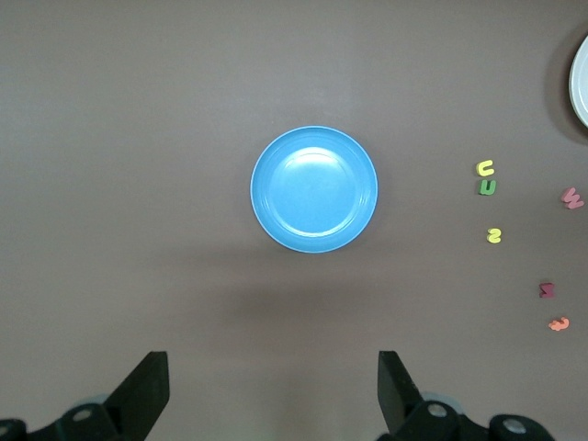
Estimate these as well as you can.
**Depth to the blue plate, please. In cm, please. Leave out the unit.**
56.9

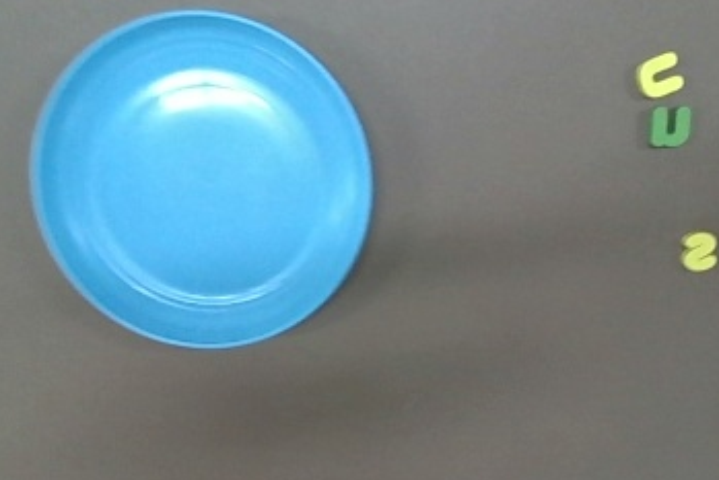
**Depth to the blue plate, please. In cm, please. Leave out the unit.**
48.4

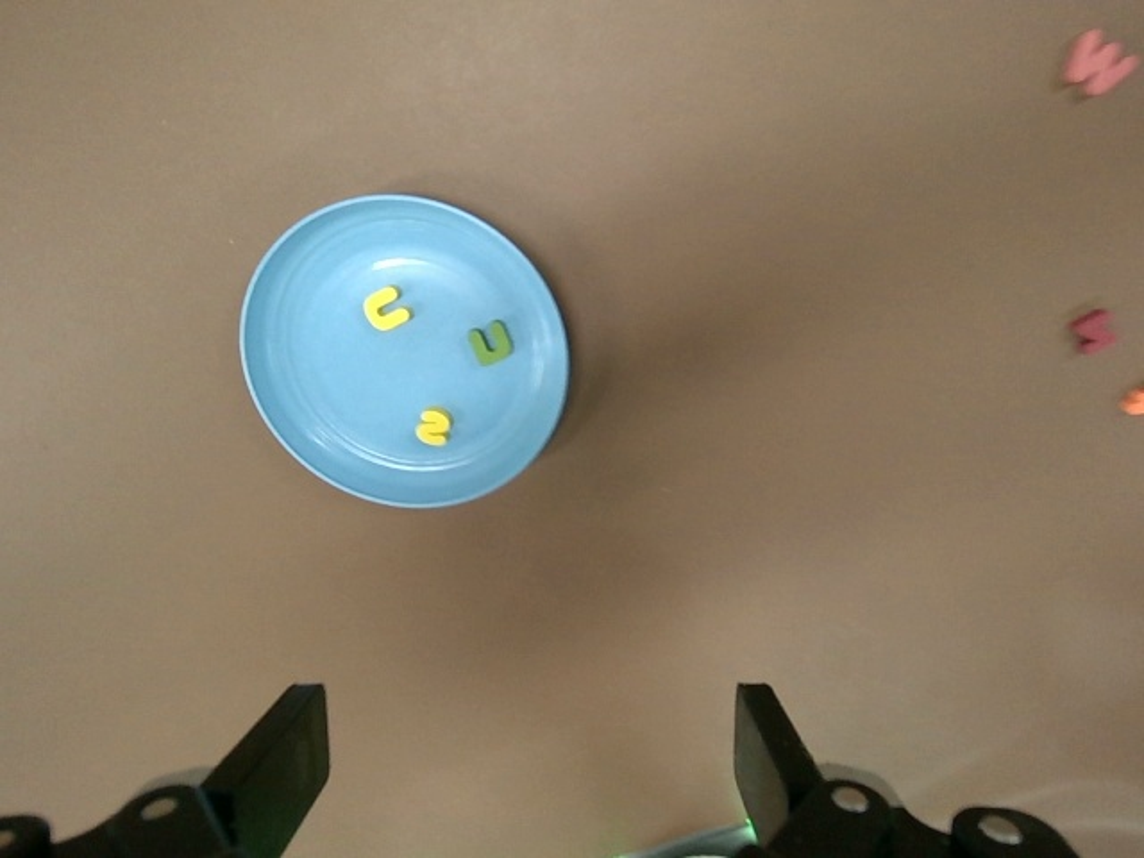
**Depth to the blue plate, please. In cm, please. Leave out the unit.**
44.1

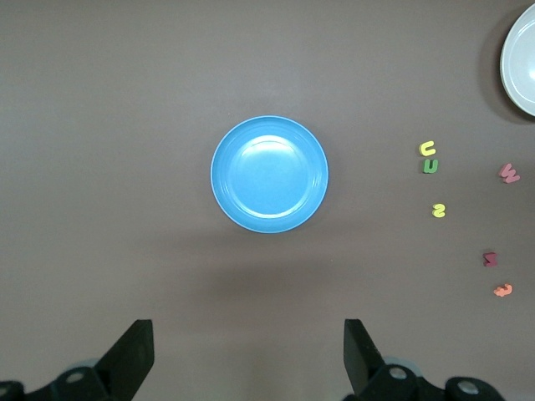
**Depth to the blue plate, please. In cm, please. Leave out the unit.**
56.1

